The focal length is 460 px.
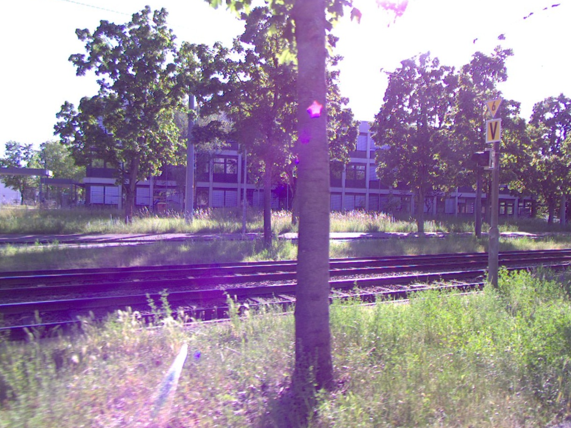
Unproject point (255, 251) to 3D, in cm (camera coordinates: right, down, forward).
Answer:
(-95, 114, 1466)

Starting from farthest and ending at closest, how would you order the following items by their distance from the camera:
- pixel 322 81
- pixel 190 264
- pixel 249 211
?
pixel 249 211 → pixel 190 264 → pixel 322 81

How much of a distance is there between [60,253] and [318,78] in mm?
10774

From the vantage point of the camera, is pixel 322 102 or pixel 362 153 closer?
pixel 322 102

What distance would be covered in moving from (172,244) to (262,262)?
3255mm

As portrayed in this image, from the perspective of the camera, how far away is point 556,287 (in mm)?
7953

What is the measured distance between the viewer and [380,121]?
4099 centimetres

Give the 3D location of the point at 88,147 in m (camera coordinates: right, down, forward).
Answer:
(-10.88, -3.54, 24.91)

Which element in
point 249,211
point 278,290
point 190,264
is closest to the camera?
point 278,290

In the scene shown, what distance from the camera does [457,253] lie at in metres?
17.9

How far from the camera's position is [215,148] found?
2250 inches

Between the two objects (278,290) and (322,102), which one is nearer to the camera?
(322,102)

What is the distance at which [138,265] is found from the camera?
11.9 meters

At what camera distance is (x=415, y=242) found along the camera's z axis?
19225 millimetres

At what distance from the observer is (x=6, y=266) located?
34.5ft

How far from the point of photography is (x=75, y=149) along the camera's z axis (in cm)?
2594

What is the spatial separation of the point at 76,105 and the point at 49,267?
1731 cm

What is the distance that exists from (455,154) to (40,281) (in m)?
18.8

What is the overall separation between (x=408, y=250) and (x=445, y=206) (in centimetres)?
5157

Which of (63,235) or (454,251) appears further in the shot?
(63,235)

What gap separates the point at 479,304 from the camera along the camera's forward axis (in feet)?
21.1

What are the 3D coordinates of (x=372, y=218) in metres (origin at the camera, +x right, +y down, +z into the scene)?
(7.45, 0.36, 40.20)

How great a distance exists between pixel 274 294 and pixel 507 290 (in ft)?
13.5
